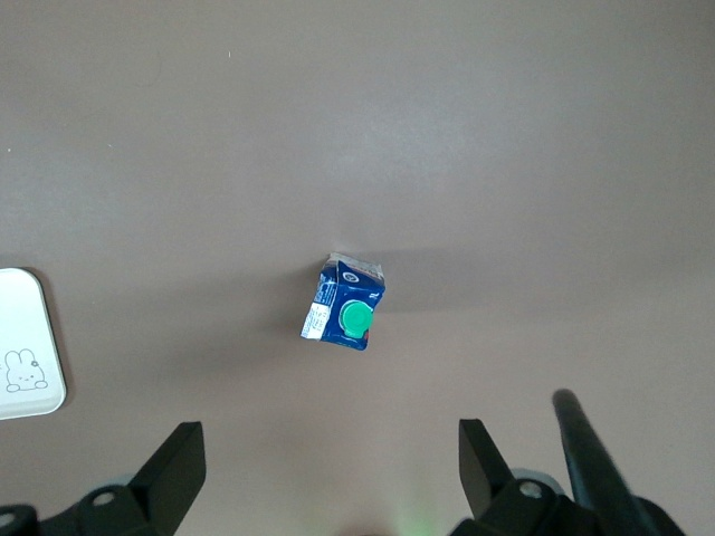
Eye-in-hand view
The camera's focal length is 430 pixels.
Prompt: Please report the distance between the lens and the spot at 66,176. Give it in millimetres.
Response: 594

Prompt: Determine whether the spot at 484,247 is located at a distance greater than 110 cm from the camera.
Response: nope

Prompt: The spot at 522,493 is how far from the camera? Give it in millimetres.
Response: 103

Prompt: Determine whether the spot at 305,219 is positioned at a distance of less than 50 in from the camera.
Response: yep

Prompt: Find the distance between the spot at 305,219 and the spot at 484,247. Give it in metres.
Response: 0.261

